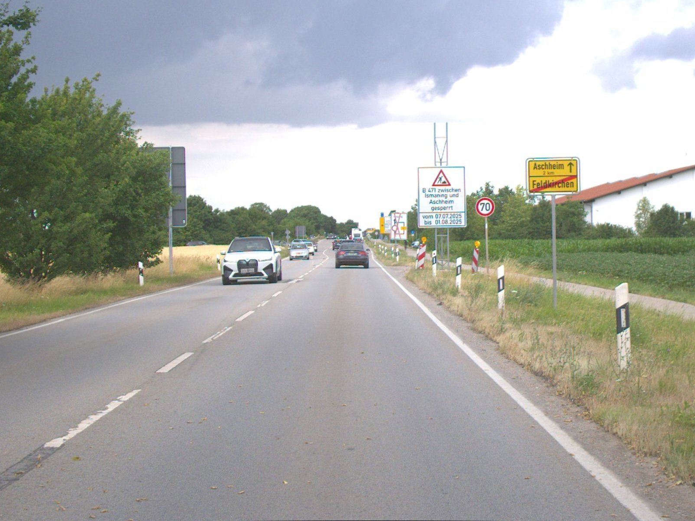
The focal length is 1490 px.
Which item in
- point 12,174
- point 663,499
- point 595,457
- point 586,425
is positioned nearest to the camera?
point 663,499

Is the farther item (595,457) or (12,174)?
(12,174)

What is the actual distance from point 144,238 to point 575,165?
3060 centimetres

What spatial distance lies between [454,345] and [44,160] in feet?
53.6

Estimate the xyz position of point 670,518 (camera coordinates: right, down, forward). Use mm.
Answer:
(1781, 1411, 8184)

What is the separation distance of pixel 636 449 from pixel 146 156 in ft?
145

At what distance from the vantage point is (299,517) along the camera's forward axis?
815 centimetres

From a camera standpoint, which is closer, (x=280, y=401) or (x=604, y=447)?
(x=604, y=447)

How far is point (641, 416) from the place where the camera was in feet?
39.3

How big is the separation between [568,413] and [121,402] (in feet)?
13.7

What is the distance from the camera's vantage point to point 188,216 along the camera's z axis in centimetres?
6561

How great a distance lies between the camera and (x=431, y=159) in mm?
61166

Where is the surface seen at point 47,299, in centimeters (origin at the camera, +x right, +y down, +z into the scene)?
(-774, 101, 3847)

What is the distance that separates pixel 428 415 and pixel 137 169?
3359cm

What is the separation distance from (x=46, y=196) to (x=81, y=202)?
734 cm

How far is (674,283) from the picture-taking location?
45981mm

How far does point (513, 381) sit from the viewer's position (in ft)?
53.4

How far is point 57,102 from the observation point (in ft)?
119

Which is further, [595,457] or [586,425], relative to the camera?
[586,425]

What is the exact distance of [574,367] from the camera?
15961 mm

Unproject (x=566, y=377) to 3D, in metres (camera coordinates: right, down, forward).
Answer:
(2.27, 1.20, 15.42)

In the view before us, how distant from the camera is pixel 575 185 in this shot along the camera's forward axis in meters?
27.0

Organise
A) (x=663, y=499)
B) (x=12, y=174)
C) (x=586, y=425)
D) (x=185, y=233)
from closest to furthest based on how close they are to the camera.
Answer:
(x=663, y=499), (x=586, y=425), (x=12, y=174), (x=185, y=233)
